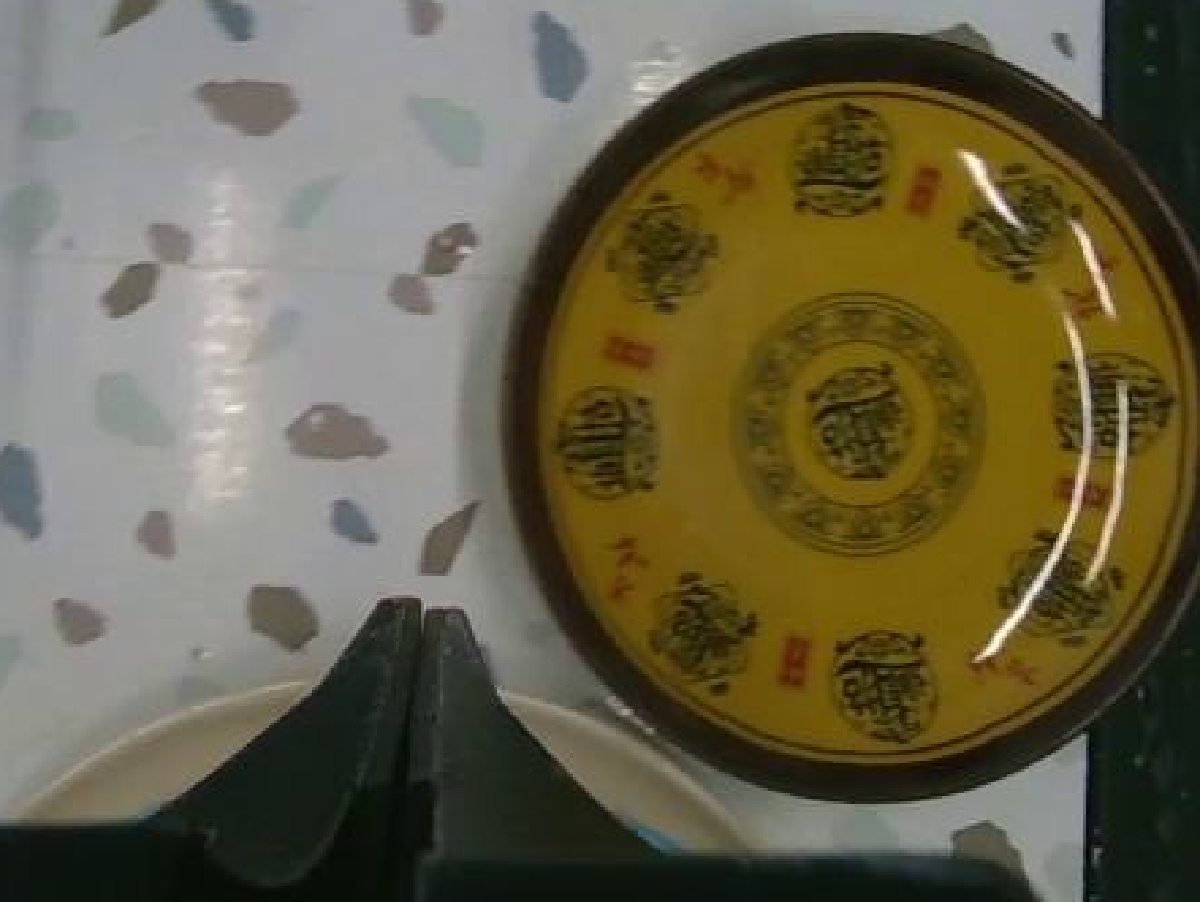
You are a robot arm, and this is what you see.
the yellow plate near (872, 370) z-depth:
8.6 inches
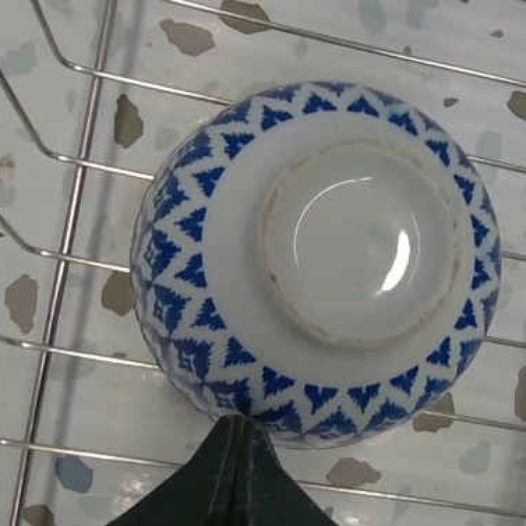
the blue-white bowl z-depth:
4.9 inches
